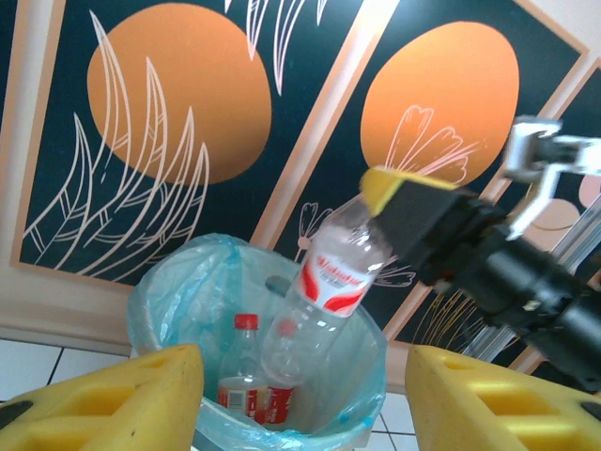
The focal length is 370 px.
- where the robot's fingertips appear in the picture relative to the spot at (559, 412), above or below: Above.
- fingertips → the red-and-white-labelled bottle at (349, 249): 20 cm.
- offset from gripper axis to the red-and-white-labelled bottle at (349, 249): Right 4 cm and down 7 cm.
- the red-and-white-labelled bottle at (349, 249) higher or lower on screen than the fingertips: Higher.
